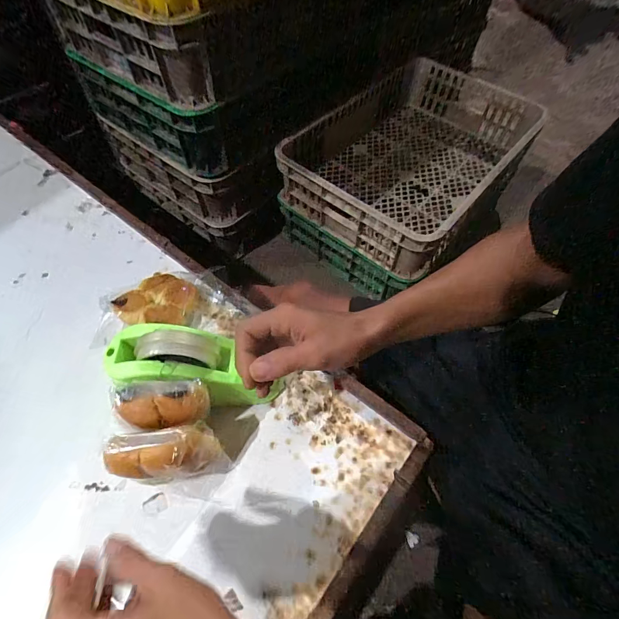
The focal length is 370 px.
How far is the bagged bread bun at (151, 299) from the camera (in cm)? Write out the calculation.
Endpoints: (112, 300), (203, 300)
Actual span: about 13.9 cm
Span in the image = 203 - 112 = 91 px
Depth = focal length * actual span / span in the image = 370 * 13.9 / 91 = 56.5 cm
